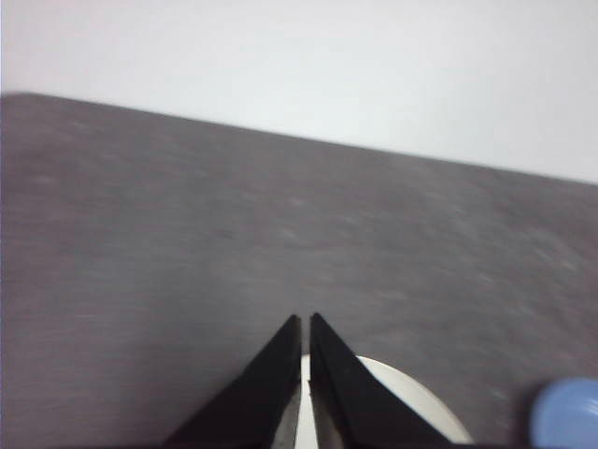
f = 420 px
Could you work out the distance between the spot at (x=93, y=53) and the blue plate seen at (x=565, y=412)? 71.9 cm.
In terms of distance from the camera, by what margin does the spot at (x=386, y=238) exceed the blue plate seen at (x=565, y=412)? 16.8 cm.
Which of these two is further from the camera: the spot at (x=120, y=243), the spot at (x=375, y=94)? The spot at (x=375, y=94).
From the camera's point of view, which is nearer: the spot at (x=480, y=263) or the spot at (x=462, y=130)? The spot at (x=480, y=263).
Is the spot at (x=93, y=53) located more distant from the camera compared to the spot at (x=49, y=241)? Yes.
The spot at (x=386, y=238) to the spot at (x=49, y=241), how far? 39.0 cm.
